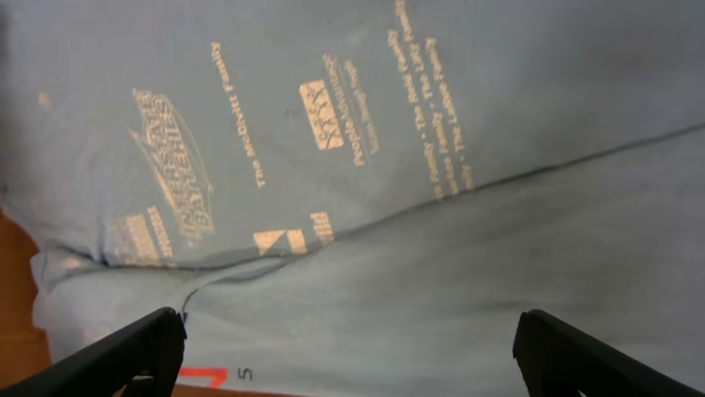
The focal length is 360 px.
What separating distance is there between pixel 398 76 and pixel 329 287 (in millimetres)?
142

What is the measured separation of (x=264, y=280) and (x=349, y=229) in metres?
0.09

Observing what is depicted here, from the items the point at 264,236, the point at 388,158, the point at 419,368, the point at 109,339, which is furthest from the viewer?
the point at 264,236

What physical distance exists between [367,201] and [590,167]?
0.380 ft

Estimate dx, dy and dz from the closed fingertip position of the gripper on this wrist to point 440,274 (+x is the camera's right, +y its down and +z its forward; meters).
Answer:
(0.054, 0.010, 0.115)

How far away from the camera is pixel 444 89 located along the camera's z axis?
0.18m

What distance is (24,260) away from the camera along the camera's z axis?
0.41 metres

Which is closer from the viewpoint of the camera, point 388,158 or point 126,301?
point 388,158

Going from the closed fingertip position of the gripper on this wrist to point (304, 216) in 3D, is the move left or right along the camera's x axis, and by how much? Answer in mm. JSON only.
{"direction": "left", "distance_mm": 29}

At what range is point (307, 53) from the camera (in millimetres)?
210

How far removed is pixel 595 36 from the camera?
0.508ft

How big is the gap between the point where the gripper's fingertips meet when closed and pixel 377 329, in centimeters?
15.3

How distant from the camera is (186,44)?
244mm

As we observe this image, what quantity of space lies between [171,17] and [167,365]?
0.789ft

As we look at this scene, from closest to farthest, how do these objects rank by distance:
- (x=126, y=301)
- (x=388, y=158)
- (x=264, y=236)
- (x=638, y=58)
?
(x=638, y=58)
(x=388, y=158)
(x=264, y=236)
(x=126, y=301)

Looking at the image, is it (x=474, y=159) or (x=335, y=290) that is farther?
(x=335, y=290)

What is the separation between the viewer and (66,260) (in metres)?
0.36

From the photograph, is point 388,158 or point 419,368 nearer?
point 388,158

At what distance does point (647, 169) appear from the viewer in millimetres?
159

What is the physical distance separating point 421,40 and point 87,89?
0.919 ft

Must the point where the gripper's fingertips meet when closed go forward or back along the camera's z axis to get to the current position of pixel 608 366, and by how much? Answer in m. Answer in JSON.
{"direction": "back", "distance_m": 0.032}

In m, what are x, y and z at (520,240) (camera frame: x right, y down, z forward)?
(0.090, 0.023, 0.188)

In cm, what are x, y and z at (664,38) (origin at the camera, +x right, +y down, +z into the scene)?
(13.0, -6.5, 14.6)

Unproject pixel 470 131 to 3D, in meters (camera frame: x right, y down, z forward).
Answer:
(0.063, -0.034, 0.184)

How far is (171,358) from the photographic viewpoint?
0.09m

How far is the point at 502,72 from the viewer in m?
0.17
